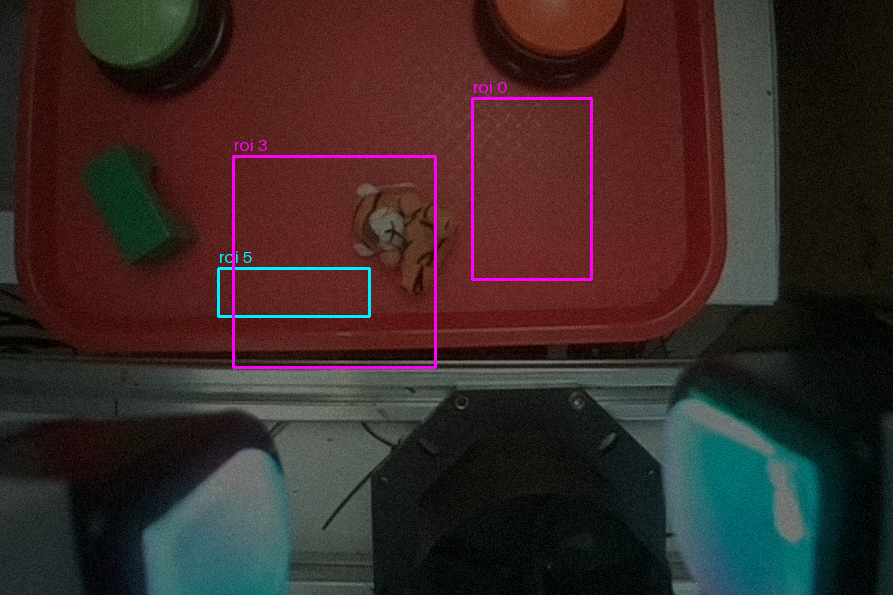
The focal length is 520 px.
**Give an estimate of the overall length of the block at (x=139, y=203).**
2.5 inches

